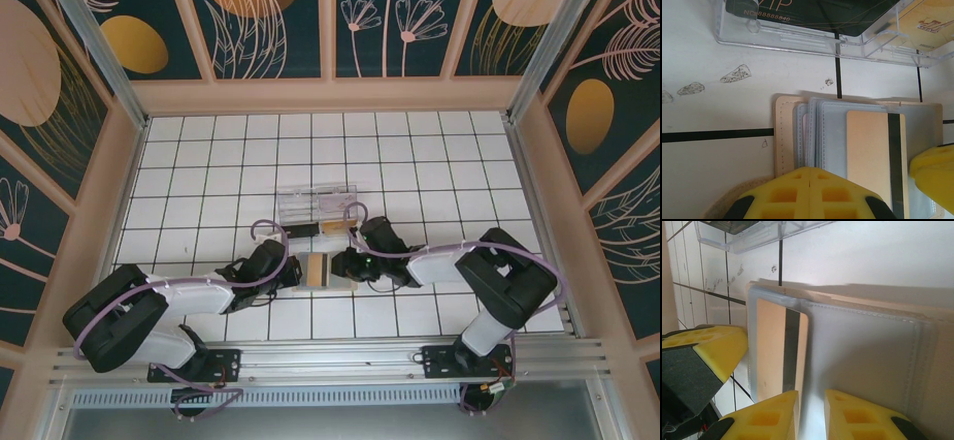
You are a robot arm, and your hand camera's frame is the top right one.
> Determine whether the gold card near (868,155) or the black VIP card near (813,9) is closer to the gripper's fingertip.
The gold card.
